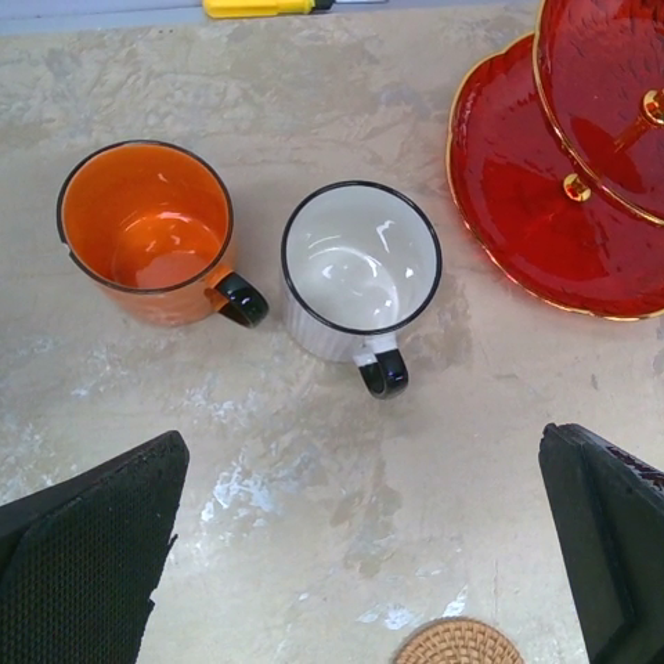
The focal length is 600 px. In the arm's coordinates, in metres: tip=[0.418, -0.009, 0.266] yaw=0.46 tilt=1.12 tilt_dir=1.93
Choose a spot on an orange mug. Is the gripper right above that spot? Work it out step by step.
Orange mug: pixel (144, 206)
Where the gripper would land: (311, 480)
Offset right in the image ≈ -0.112 m
Offset up in the image ≈ 0.165 m
Image right, in the arm's axes = (cos(yaw), sin(yaw)) = (cos(0.46), sin(0.46)) = (0.896, 0.444)
Image up, in the arm's axes = (-sin(yaw), cos(yaw)) = (-0.444, 0.896)
Move = offset right × image right + offset up × image up = -0.112 × (0.896, 0.444) + 0.165 × (-0.444, 0.896) = (-0.174, 0.098) m
Goal = tip + move = (0.418, -0.009) + (-0.174, 0.098) = (0.244, 0.089) m
Distance to move = √((-0.174)² + 0.098²) = 0.200 m
Lined up (within 0.02 m)? 0.200 ≥ 0.02, so no
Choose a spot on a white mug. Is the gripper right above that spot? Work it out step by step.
White mug: pixel (360, 245)
Where the gripper would land: (311, 480)
Offset right in the image ≈ 0.024 m
Offset up in the image ≈ 0.151 m
Image right, in the arm's axes = (cos(yaw), sin(yaw)) = (cos(0.46), sin(0.46)) = (0.896, 0.444)
Image up, in the arm's axes = (-sin(yaw), cos(yaw)) = (-0.444, 0.896)
Move = offset right × image right + offset up × image up = 0.024 × (0.896, 0.444) + 0.151 × (-0.444, 0.896) = (-0.046, 0.146) m
Goal = tip + move = (0.418, -0.009) + (-0.046, 0.146) = (0.372, 0.137) m
Distance to move = √((-0.046)² + 0.146²) = 0.153 m
Lined up (within 0.02 m)? 0.153 ≥ 0.02, so no
